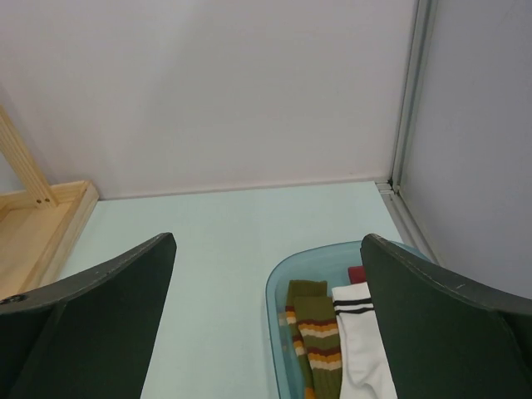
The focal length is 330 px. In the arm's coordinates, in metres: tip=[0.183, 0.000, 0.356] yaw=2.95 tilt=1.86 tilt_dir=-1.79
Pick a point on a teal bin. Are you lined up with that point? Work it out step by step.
Teal bin: pixel (278, 332)
Spot straight below the gripper: below the image
Offset right in the image ≈ -0.014 m
Offset up in the image ≈ 0.129 m
Image right, in the arm's axes = (cos(yaw), sin(yaw)) = (cos(2.95), sin(2.95)) = (-0.982, 0.190)
Image up, in the arm's axes = (-sin(yaw), cos(yaw)) = (-0.190, -0.982)
Move = offset right × image right + offset up × image up = -0.014 × (-0.982, 0.190) + 0.129 × (-0.190, -0.982) = (-0.011, -0.129) m
Target = tip + move = (0.183, 0.000) + (-0.011, -0.129) = (0.172, -0.129) m
Distance to move = √((-0.011)² + (-0.129)²) = 0.129 m
Lined up (within 0.02 m)? 0.129 ≥ 0.02, so no
